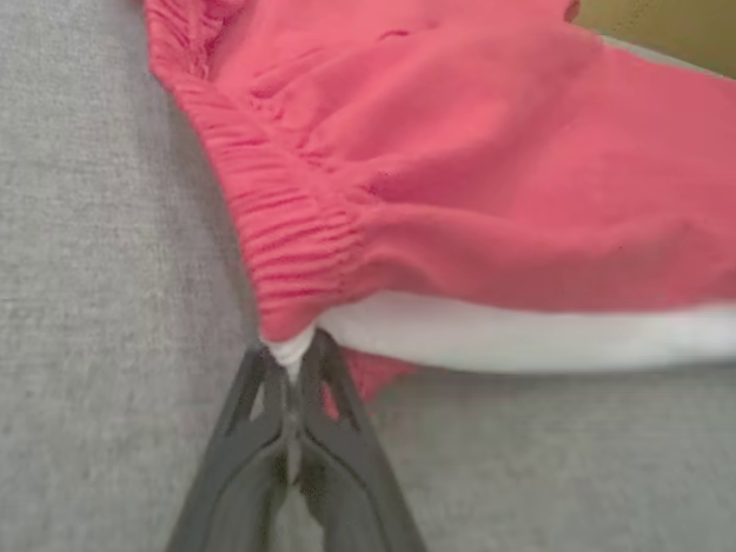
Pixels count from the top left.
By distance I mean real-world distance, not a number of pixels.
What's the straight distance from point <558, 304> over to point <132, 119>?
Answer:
Just about 123 mm.
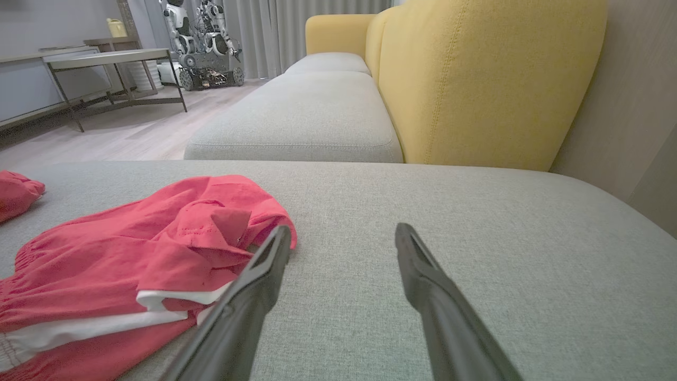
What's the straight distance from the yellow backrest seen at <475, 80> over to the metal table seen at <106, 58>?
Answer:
Just about 2252 mm.
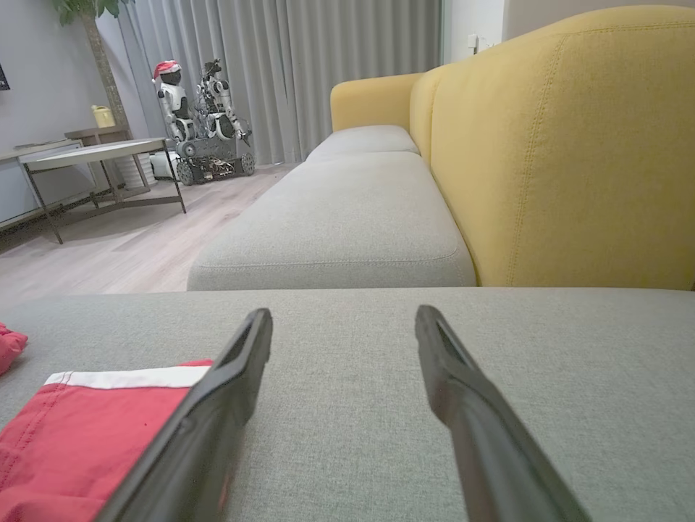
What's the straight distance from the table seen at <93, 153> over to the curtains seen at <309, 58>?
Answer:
Just about 2265 mm.
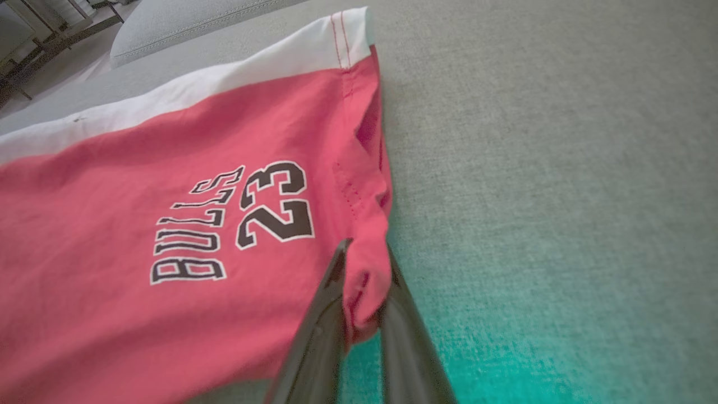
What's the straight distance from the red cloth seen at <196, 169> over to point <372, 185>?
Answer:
Just about 88 mm.
